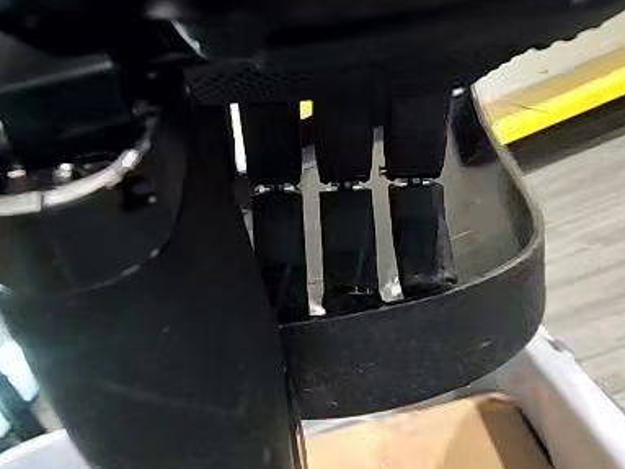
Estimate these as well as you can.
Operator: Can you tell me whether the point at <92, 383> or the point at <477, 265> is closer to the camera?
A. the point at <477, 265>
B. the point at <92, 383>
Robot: B
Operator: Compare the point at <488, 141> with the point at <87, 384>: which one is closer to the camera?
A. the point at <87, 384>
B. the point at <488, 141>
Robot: A
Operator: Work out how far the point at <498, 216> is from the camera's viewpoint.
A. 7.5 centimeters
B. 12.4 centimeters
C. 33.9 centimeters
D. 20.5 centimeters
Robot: B
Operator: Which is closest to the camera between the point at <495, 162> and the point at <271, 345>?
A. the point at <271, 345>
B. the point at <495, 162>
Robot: A
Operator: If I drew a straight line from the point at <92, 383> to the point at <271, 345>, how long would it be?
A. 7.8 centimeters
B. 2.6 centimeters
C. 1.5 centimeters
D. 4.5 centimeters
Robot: B
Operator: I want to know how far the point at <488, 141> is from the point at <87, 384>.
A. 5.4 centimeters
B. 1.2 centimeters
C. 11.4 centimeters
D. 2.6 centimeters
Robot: C
